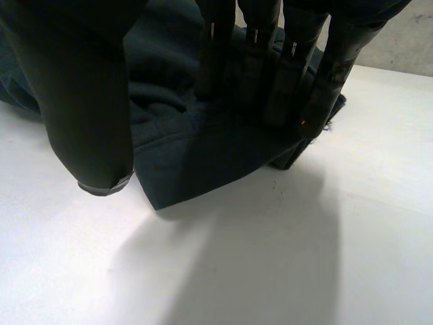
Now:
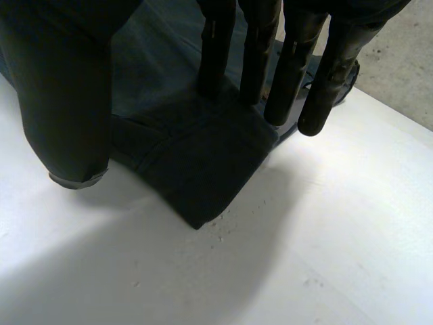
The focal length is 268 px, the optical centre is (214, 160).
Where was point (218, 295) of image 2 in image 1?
[299, 221]
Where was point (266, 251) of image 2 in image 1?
[311, 191]
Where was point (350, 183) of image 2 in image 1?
[340, 132]
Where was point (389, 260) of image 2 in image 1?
[385, 169]
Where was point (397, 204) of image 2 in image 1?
[376, 133]
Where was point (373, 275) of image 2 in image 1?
[379, 181]
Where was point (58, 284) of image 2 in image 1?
[218, 244]
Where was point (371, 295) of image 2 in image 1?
[383, 192]
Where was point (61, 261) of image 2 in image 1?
[210, 234]
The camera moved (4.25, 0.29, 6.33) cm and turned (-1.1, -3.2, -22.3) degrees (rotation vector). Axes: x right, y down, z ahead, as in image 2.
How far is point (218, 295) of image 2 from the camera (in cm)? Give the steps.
Same point in image 1: (299, 221)
Lens distortion: small
Without the rotation = (299, 221) rotated by (1.1, 3.2, 22.3) degrees = (286, 248)
Shift in x = 286 - 218 = 68 px
Pixels from centre = 286 - 214 = 72 px
Depth = (focal length · move right - pixels from centre · move ahead) / shift = (268 · 4.25 - 72 · 6.33) / 68 = (1139 - 455.76) / 68 = 683.24 / 68 = 10.0 cm
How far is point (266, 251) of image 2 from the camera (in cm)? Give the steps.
Same point in image 1: (311, 191)
Lens distortion: small
Without the rotation = (311, 191) rotated by (1.1, 3.2, 22.3) degrees = (309, 224)
Shift in x = 309 - 266 = 43 px
Pixels from centre = 309 - 214 = 95 px
Depth = (focal length · move right - pixels from centre · move ahead) / shift = (268 · 4.25 - 95 · 6.33) / 43 = (1139 - 601.35) / 43 = 537.65 / 43 = 12.5 cm
